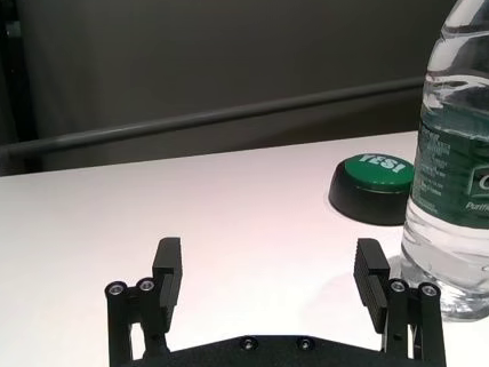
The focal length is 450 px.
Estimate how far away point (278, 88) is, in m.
1.10
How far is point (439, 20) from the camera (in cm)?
119.3
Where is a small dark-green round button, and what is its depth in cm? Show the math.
Location: (371, 182)
Edges: (363, 222), (377, 154)
Size in pixels = √((377 - 363)² + (222 - 154)²) = 69 px
Real size ≈ 6.4 cm
Distance = focal length × real size / size in pixels = 450 × 6.4 / 69 = 41.7 cm
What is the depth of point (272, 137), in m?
1.12
